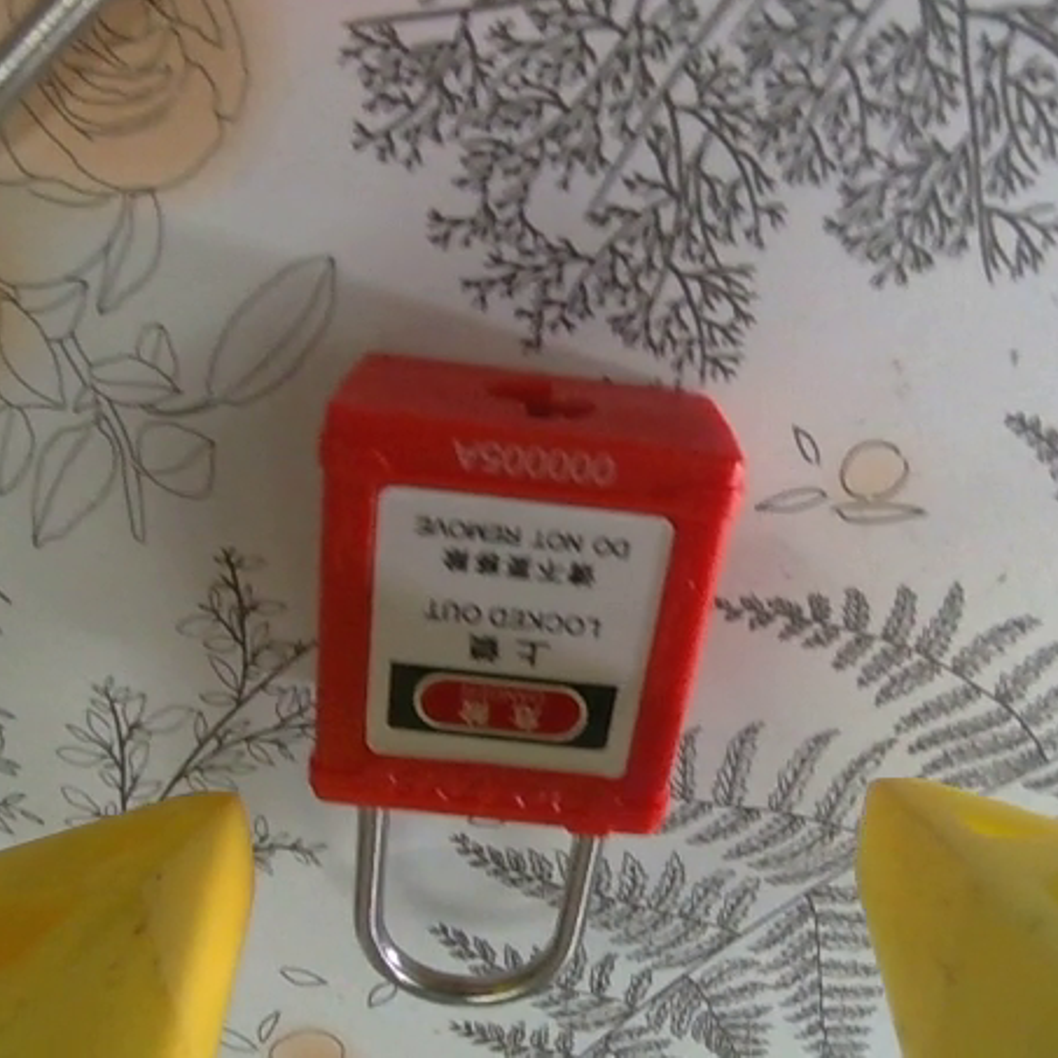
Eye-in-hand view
- How wide does the red padlock measure?
- 3.8 centimetres
- Find the distance between the red padlock and the camera.
- 8.7 centimetres
